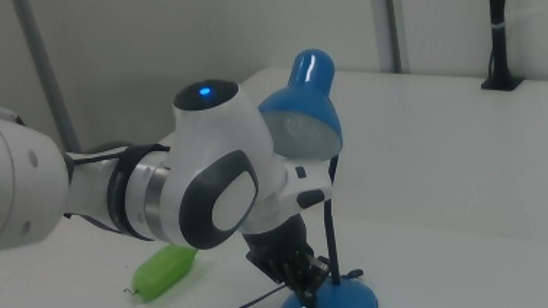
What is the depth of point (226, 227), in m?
0.918
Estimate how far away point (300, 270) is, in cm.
110.5
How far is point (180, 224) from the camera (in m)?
0.889
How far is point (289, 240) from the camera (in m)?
1.055
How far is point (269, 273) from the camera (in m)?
1.151
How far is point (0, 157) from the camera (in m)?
0.674
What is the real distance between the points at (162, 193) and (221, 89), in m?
0.128
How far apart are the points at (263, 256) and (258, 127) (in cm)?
18.1
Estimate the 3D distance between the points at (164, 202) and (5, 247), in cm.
19.9
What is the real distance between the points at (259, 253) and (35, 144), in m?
0.385
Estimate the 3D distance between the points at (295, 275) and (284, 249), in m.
0.064
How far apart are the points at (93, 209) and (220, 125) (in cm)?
16.3
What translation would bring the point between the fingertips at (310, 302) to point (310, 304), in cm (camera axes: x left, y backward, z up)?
-0.1, 1.3, -0.1
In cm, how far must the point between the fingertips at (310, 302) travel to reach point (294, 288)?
4.5
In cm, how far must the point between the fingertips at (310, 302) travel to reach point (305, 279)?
5.1
